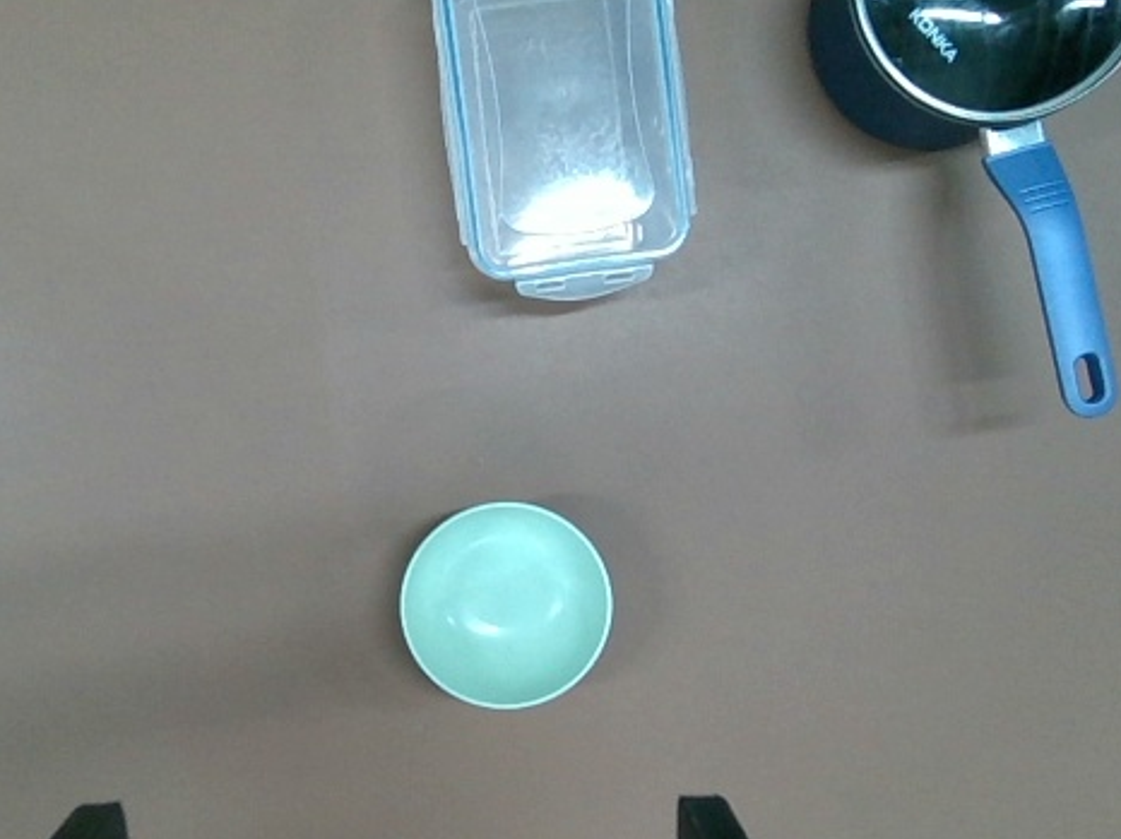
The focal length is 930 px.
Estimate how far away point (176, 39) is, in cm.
60.6
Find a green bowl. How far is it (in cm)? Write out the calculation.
Pixel: (503, 592)
Endpoints: (400, 605), (612, 605)
Apparent size = 612 − 400 = 212 px
True size ≈ 14.0 cm
Distance = focal length × true size / apparent size = 930 × 14.0 / 212 = 61.4 cm
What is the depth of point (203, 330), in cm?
62.5
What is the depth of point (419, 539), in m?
0.64
